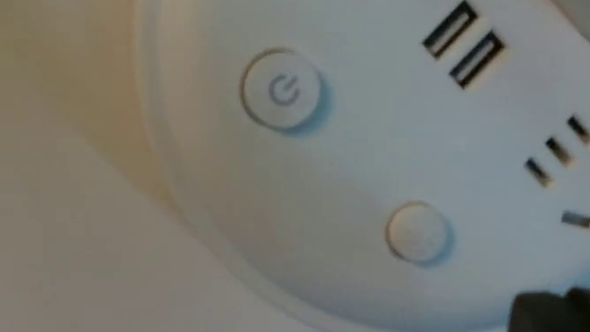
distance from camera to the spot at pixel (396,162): 6 inches
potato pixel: No potato visible
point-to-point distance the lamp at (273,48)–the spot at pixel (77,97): Not in frame
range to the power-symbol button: 6 inches
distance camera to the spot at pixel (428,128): 6 inches
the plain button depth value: 6 inches
